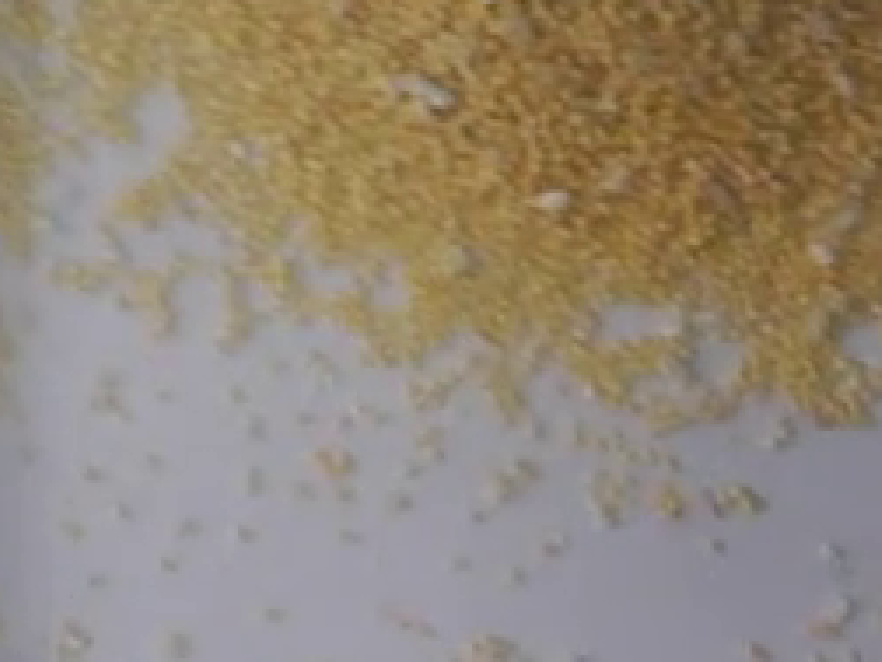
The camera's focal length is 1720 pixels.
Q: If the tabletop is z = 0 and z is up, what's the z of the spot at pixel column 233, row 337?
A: Relative to the tabletop, the height of the spot at pixel column 233, row 337 is 0 millimeters.
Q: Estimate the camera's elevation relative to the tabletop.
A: The lens's height over the tabletop is 207 millimeters.
